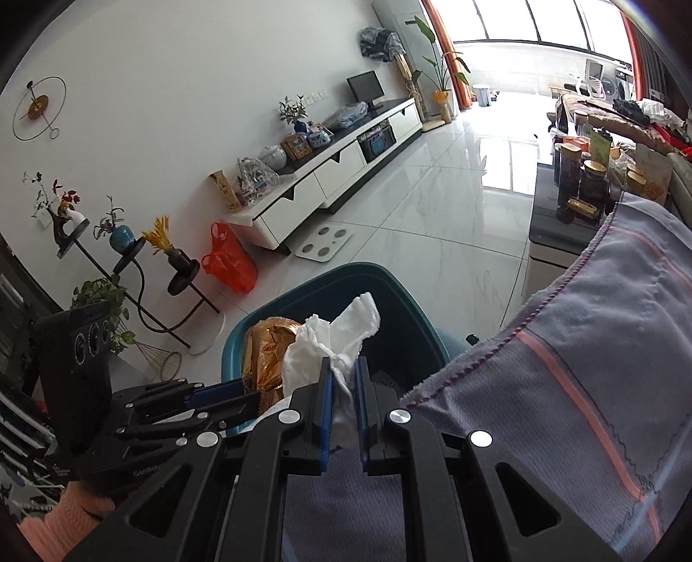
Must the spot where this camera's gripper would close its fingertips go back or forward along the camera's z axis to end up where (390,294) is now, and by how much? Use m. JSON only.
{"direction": "forward", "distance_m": 0.132}

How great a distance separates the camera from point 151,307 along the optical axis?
131.4 cm

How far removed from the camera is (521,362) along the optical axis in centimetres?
10.1

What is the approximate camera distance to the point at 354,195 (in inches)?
71.60

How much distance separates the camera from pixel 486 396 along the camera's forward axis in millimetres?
101

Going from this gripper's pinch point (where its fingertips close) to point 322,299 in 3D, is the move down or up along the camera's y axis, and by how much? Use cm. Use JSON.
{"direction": "up", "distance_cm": 3.4}

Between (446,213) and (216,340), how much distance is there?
1473 mm

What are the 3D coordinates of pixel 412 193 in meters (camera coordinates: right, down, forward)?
(0.453, -0.668, 1.581)

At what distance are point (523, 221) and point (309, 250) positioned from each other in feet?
4.019

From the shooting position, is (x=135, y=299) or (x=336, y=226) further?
(x=336, y=226)

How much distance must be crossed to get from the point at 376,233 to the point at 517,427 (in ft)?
4.630

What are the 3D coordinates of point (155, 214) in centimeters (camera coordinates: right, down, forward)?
(-107.4, -47.9, 120.5)

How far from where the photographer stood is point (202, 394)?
0.172m

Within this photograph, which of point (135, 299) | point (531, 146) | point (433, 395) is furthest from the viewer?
point (531, 146)

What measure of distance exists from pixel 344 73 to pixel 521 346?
261.0cm

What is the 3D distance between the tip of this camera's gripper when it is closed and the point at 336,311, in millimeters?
181

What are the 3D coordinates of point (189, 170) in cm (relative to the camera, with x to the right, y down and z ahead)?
(-91.0, -76.0, 126.7)

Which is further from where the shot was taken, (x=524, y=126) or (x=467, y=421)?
(x=524, y=126)

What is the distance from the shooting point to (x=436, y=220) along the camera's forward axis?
133.6 cm

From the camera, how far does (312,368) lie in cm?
12.7

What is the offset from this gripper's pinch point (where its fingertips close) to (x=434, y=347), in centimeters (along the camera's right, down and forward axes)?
(7.2, 0.3, 7.2)

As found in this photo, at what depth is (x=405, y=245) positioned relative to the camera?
1.292 metres

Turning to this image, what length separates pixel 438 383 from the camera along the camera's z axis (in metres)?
0.118

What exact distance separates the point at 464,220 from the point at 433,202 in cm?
27.6

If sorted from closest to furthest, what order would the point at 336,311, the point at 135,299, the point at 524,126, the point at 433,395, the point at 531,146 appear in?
the point at 433,395 → the point at 336,311 → the point at 135,299 → the point at 531,146 → the point at 524,126

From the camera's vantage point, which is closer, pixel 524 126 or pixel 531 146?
pixel 531 146

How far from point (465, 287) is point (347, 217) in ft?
3.036
